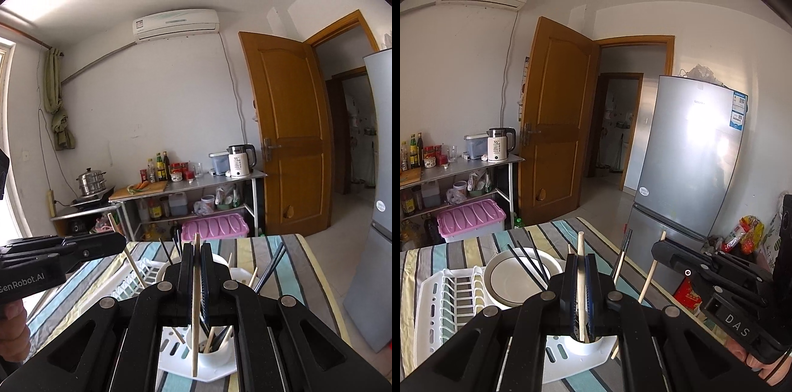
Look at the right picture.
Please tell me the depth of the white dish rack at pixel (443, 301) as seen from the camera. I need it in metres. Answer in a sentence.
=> Along the camera's viewing axis, the white dish rack at pixel (443, 301) is 0.238 metres out.
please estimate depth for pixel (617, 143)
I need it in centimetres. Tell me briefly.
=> Along the camera's viewing axis, pixel (617, 143) is 393.1 centimetres out.
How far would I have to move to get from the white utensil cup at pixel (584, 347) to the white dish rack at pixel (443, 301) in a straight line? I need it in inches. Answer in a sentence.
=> Measured in 3D, the distance from the white utensil cup at pixel (584, 347) to the white dish rack at pixel (443, 301) is 12.0 inches.
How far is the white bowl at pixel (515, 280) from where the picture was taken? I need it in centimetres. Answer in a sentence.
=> From the viewpoint of this photo, the white bowl at pixel (515, 280) is 31.2 centimetres away.
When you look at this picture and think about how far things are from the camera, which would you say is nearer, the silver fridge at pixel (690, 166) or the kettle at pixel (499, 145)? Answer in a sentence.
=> Between the silver fridge at pixel (690, 166) and the kettle at pixel (499, 145), the one closer to the camera is the silver fridge.
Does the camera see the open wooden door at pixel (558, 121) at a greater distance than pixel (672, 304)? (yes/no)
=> Yes.
